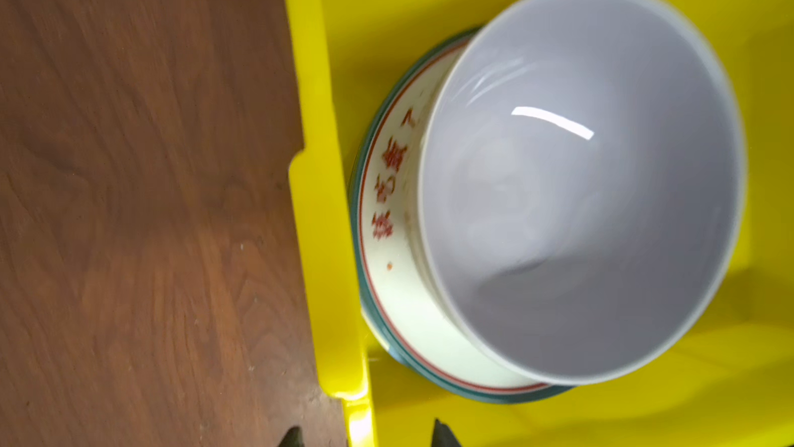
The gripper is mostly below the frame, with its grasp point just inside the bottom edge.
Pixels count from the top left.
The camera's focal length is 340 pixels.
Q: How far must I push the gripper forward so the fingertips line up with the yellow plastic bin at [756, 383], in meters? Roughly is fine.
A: I'd say 0.09m.
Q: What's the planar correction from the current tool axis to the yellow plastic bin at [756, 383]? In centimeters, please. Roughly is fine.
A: Aligning the claw with the yellow plastic bin at [756, 383] in the end effector's frame takes 24cm to the right and 7cm down.
